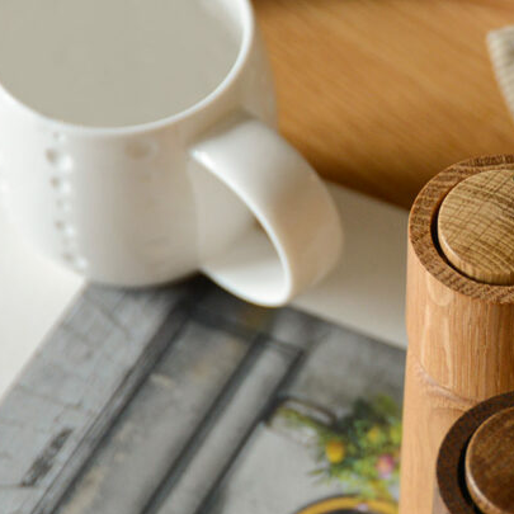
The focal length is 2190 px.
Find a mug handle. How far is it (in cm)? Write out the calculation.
Pixel: (274, 211)
Edges: (246, 118), (292, 297)
Size in the image = √((292 - 246)² + (297 - 118)²) = 185 px
Physical size ≈ 5.8 cm
Depth = focal length × physical size / size in the image = 2190 × 5.8 / 185 = 68.7 cm
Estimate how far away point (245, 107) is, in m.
0.68
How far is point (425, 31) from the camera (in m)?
0.82
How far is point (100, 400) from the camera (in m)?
0.72
